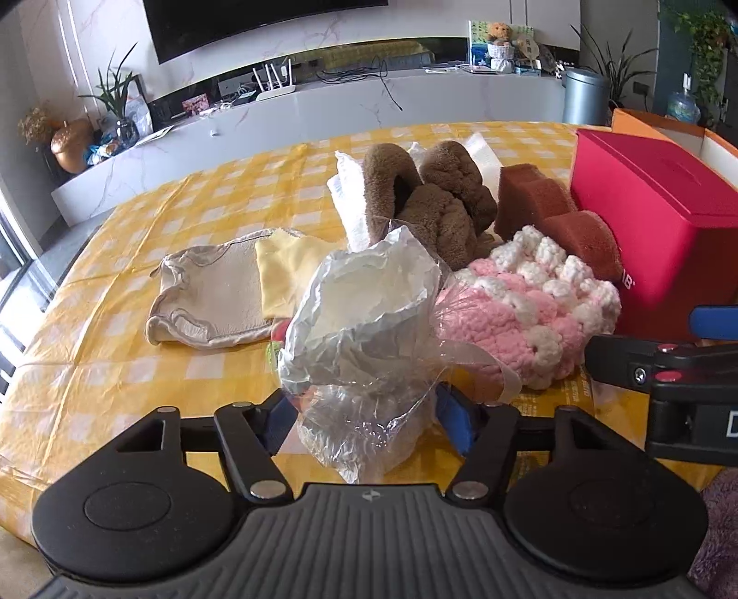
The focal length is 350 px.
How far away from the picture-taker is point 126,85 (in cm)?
123.5

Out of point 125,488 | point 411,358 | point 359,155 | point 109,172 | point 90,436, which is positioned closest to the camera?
point 125,488

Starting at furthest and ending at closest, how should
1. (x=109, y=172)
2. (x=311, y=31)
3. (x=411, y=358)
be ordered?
1. (x=109, y=172)
2. (x=311, y=31)
3. (x=411, y=358)

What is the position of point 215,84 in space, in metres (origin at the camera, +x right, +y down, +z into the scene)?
(-0.863, -1.240, 1.462)

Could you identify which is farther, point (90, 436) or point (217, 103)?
point (217, 103)

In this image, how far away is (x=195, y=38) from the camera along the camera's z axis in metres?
1.155

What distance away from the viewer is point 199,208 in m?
0.406

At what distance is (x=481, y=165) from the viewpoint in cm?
30.5

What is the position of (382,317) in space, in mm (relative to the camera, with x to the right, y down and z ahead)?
(3, 3, 108)

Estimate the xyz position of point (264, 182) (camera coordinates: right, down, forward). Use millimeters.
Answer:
(-142, -167, 422)

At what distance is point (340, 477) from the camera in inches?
6.63

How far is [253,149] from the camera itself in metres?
1.541

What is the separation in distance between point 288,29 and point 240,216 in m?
1.632

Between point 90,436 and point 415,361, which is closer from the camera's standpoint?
point 415,361

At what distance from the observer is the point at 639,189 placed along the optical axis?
0.134 meters

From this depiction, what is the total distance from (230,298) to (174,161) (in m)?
1.752

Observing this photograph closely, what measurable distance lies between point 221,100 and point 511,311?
6.583ft

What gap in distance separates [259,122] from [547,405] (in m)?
1.735

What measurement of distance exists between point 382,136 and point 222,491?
0.522 metres

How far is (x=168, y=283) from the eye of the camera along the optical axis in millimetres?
273

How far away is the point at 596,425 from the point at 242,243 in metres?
0.314

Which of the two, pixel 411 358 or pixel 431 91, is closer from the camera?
pixel 411 358

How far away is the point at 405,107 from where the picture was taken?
1.455 metres
